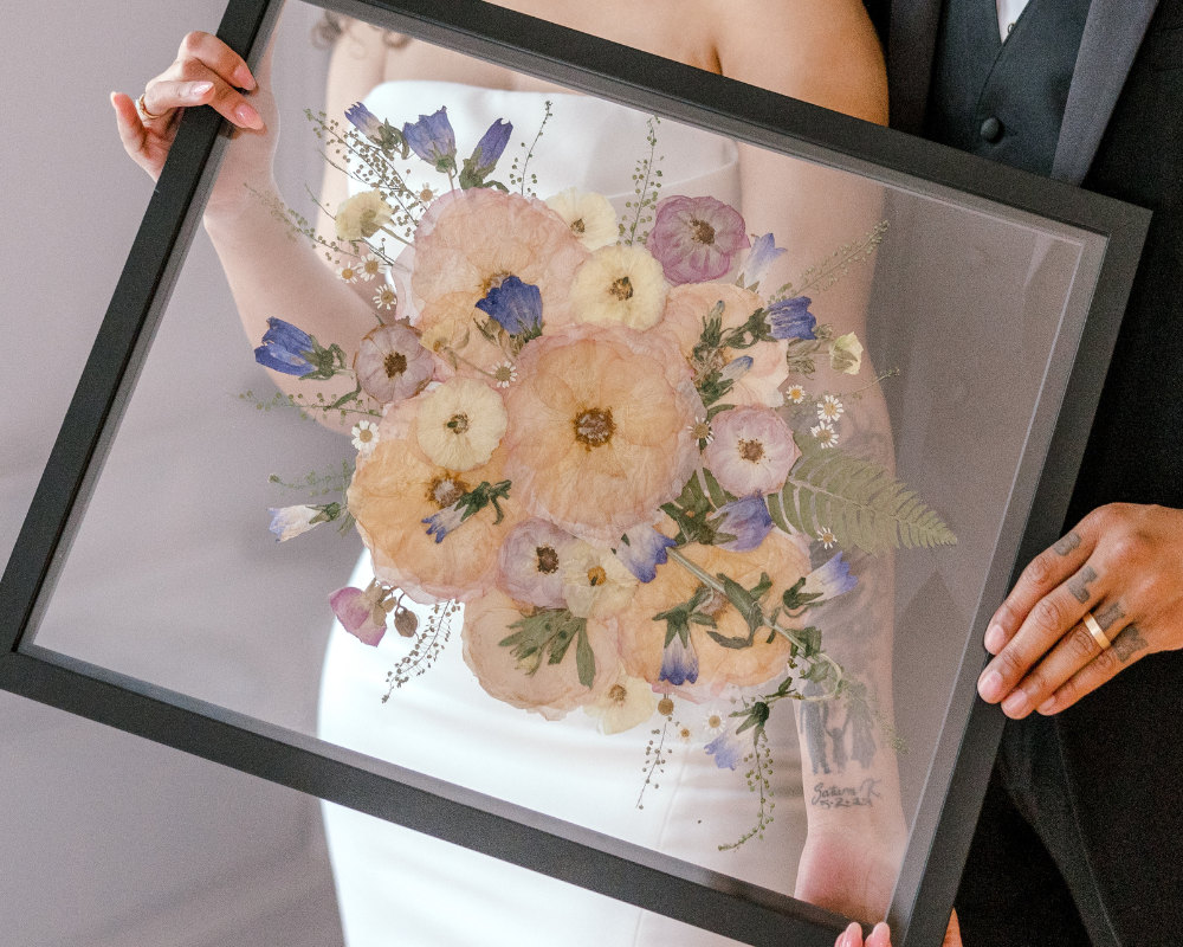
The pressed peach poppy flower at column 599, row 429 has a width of 9.2cm.
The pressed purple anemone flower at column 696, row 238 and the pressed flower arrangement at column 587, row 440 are 11.1cm apart.
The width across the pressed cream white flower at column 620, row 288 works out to 4.6cm.
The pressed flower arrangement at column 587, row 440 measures 31.9cm across.
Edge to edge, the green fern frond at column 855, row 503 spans 4.3cm.
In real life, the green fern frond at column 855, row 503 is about 8.6cm long.
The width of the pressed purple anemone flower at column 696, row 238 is 4.9cm.
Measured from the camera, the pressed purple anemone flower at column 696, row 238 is 57.9cm away.
